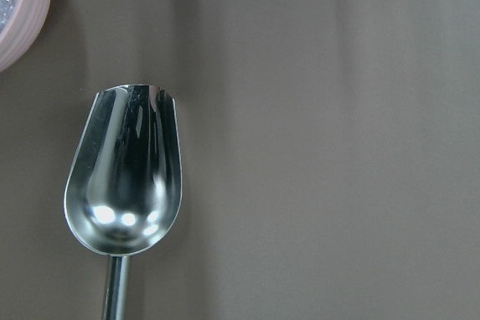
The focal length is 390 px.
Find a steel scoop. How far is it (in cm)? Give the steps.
Position in the image: (123, 190)
Endpoints: (67, 185), (176, 216)
Size in pixels = √((176 - 67)² + (216 - 185)²) = 113 px
Real size ≈ 9.3 cm
Depth = focal length × real size / size in pixels = 390 × 9.3 / 113 = 32.1 cm
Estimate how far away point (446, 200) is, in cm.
34.8
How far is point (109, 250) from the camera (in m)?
0.309
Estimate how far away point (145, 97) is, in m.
0.338
